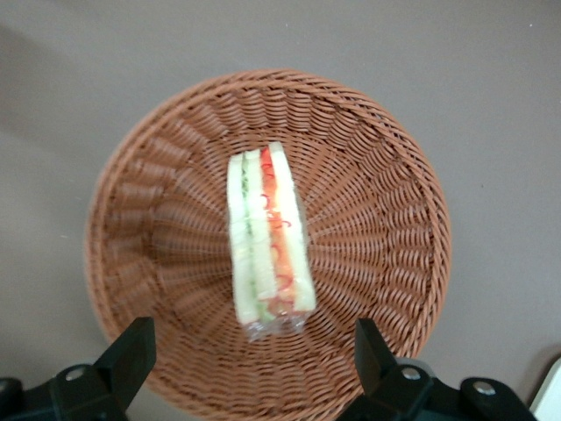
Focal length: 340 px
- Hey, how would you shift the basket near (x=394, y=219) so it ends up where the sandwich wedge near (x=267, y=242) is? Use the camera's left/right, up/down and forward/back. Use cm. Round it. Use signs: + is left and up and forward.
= [11, -1, -9]
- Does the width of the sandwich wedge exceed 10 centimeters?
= No
